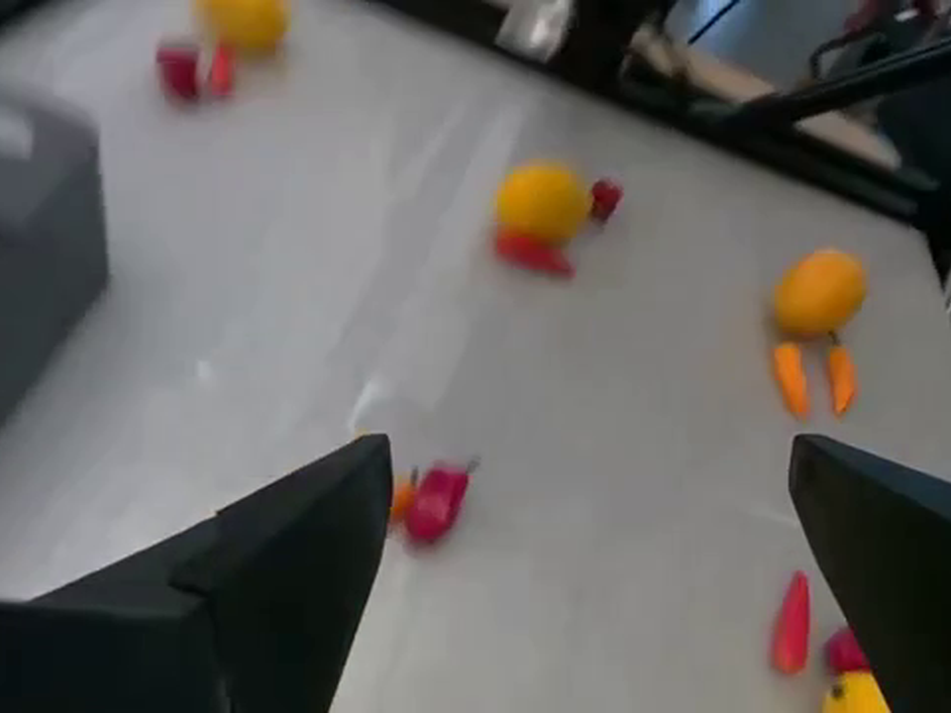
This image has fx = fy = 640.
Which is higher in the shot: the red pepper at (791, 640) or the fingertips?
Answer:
the fingertips
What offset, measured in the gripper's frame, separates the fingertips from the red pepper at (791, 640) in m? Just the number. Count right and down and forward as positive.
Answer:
[+0.116, +0.180, +0.152]
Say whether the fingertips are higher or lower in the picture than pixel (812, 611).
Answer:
higher
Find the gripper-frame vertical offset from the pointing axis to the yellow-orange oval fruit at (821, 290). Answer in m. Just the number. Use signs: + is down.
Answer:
+0.046
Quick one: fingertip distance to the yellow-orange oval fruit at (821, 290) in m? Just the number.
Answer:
0.378
